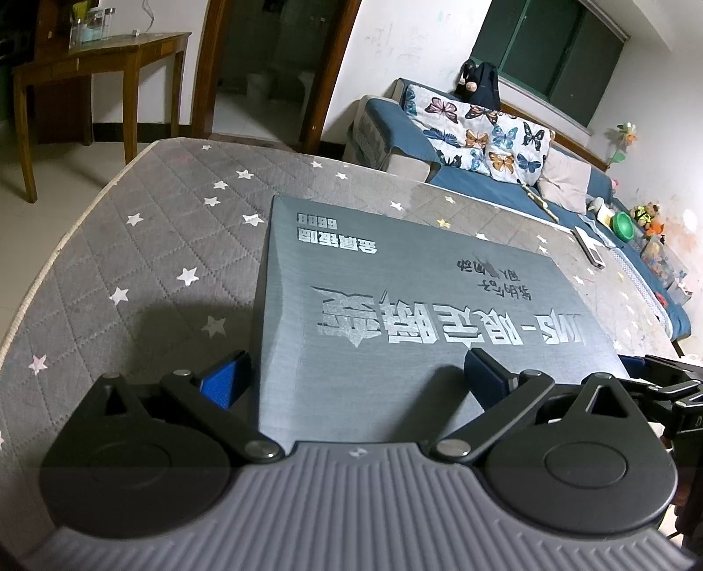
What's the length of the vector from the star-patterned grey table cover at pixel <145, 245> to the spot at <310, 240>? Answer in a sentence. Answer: In the real scene, the star-patterned grey table cover at pixel <145, 245> and the spot at <310, 240> are separated by 256 mm, point to point.
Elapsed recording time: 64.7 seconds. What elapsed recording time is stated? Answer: The stated elapsed recording time is 64.7 seconds.
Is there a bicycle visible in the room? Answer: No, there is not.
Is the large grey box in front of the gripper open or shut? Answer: Shut
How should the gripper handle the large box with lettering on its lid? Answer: Grip it firmly by its opposite sides and keep it level while lifting.
